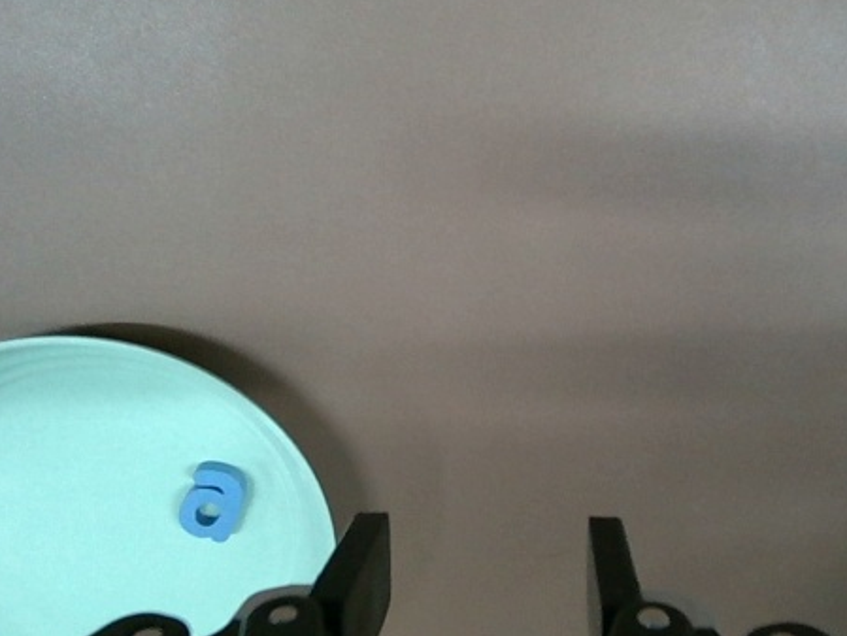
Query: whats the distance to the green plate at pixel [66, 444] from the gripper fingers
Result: It's 23.5 cm.
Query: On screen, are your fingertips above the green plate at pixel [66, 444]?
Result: No.
